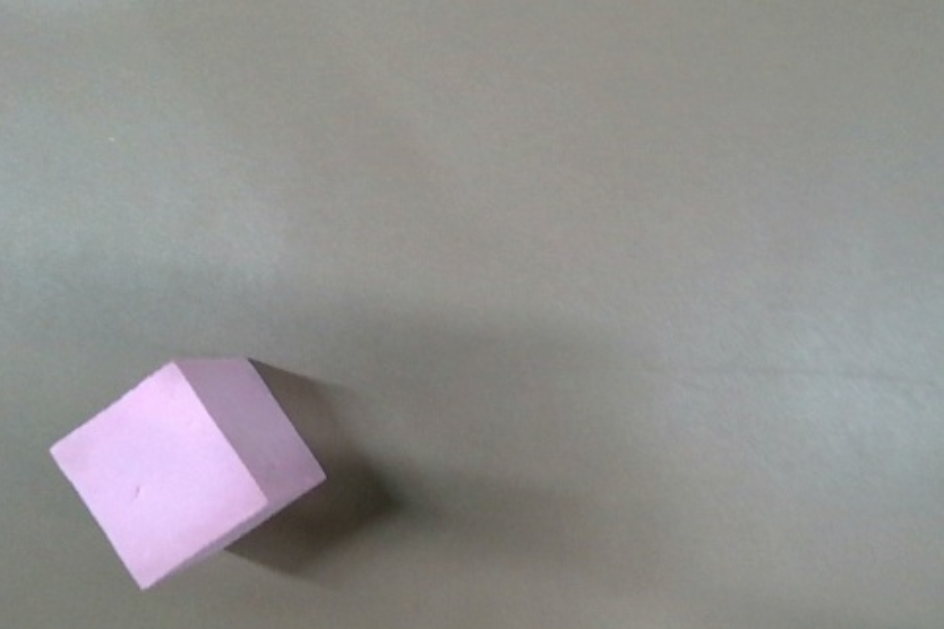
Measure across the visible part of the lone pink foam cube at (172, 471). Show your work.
Physical span ≈ 8.0 cm
Opposite edges: (97, 522), (277, 401)
Span in pixels = √((277 − 97)² + (522 − 401)²) = 217 px
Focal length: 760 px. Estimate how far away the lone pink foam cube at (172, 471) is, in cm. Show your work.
Distance from the camera = focal length × physical span / span in pixels = 760 × 8.0 / 217 = 28.0 cm
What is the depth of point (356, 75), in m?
0.33
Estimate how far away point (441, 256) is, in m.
0.32
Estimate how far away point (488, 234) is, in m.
0.32
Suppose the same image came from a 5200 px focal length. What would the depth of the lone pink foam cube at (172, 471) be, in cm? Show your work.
Distance from the camera = focal length × physical span / span in pixels = 5200 × 8.0 / 217 = 191.7 cm
